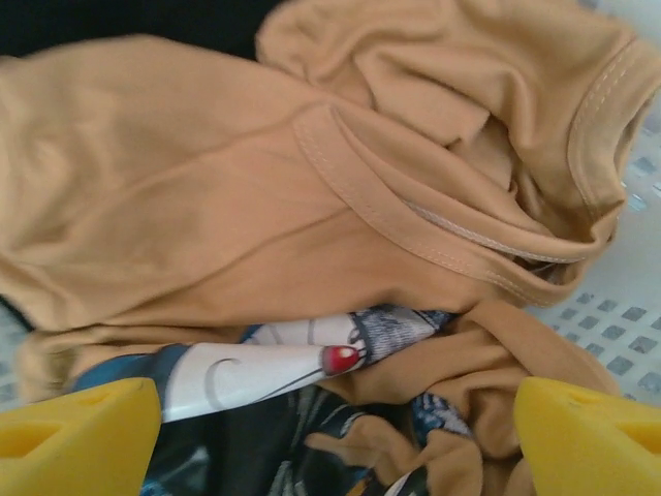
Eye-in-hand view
Operator: Estimate the distance between the camera and the crumpled orange tee @ column 207, row 207. Give it in centimeters.
Robot: 14.3 cm.
Operator: Estimate the distance between the camera and the spot at column 298, row 478. Give it in centimeters.
Robot: 13.7 cm.
Operator: Estimate the distance between the camera and the spot at column 104, row 394. Give it in centimeters.
Robot: 8.1 cm.
Operator: Estimate the distance between the camera and the spot at column 532, row 182. Give it in centimeters.
Robot: 16.7 cm.
Operator: Estimate the distance between the camera and the spot at column 375, row 202. Give it in centimeters.
Robot: 14.4 cm.
Operator: Estimate the distance between the camera and the spot at column 3, row 173. Give it in centimeters.
Robot: 13.0 cm.
Operator: Distance of the spot at column 3, row 173 relative to the crumpled orange tee @ column 207, row 207? Give it in centimeters.
Robot: 6.4 cm.
Operator: The spot at column 395, row 240 — depth? Give it in centimeters.
Robot: 15.0 cm.
